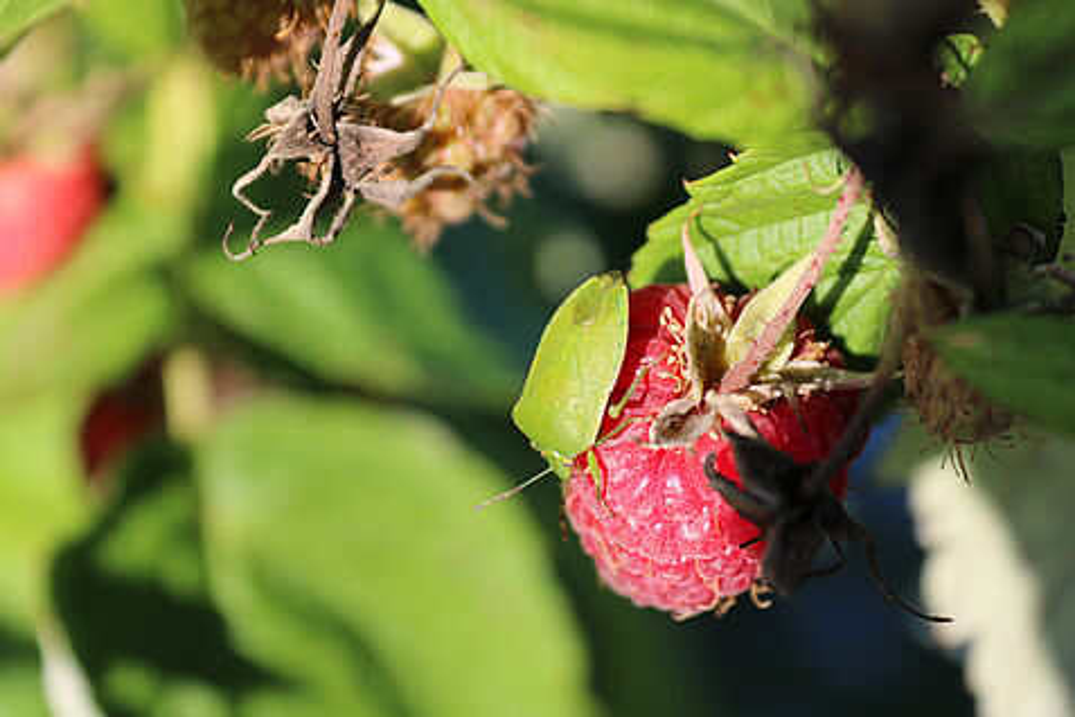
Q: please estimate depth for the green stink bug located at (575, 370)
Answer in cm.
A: 11.3
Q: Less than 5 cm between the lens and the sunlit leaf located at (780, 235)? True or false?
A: false
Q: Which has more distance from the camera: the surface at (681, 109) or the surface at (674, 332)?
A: surface at (674, 332)
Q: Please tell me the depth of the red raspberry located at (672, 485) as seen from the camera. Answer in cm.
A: 12.1
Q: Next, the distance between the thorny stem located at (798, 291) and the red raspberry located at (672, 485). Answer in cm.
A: 1.8
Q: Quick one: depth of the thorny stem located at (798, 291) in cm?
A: 11.1
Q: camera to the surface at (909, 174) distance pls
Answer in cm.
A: 8.8
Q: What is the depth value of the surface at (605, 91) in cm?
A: 9.2
